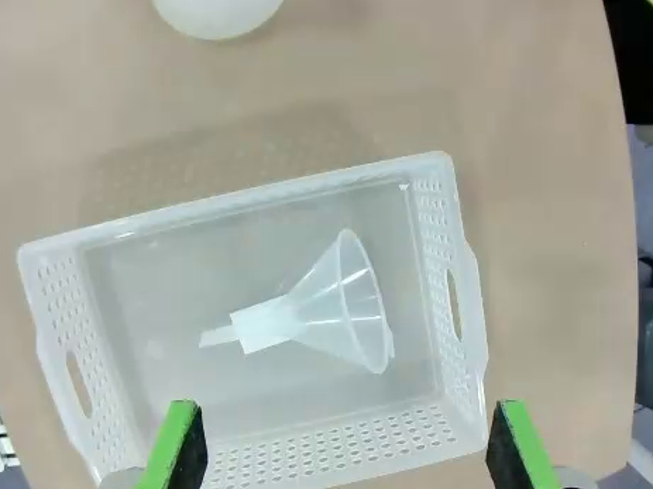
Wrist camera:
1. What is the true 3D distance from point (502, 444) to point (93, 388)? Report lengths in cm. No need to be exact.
32 cm.
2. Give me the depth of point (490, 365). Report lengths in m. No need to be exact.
0.41 m.
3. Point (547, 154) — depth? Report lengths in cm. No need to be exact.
39 cm.
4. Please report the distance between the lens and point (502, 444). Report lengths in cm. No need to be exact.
12 cm.
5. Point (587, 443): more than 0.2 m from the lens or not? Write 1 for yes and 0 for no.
1
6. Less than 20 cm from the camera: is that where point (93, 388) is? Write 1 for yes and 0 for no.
0
